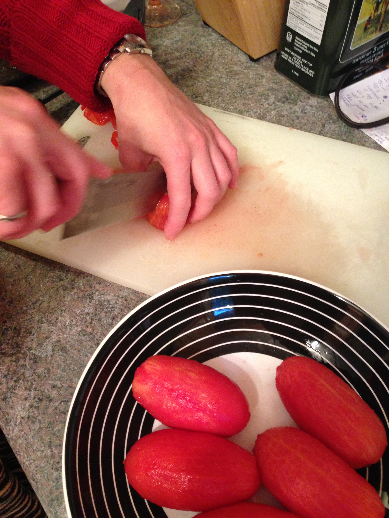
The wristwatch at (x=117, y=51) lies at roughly 37 centimetres from the camera.
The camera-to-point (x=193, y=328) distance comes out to 33 centimetres.
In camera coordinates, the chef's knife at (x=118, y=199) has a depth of 33 centimetres.
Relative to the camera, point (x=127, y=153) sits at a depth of 36 centimetres.
